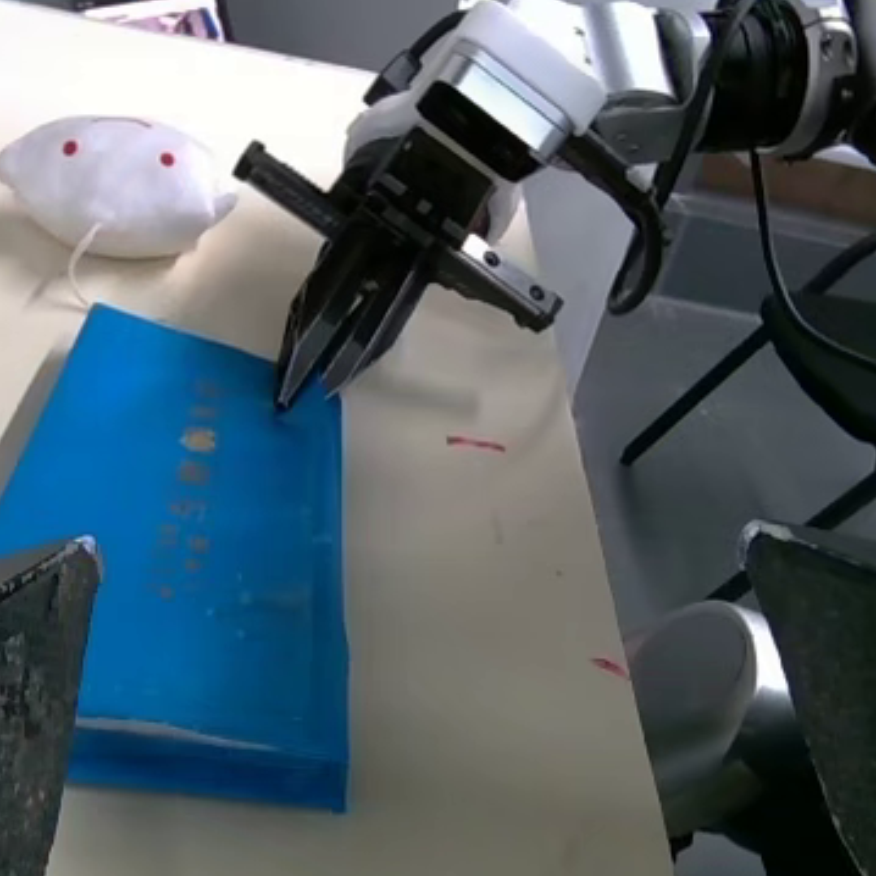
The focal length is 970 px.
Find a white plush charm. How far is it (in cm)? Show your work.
Pixel: (123, 186)
Edge pixels: (13, 187), (230, 187)
Size in pixels = 230 - 13 = 217 px
Physical size ≈ 8.2 cm
Distance from the camera = focal length * physical size / size in pixels = 970 * 8.2 / 217 = 36.7 cm
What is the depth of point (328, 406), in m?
0.299
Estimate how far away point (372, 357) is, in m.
0.321
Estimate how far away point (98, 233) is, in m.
0.360
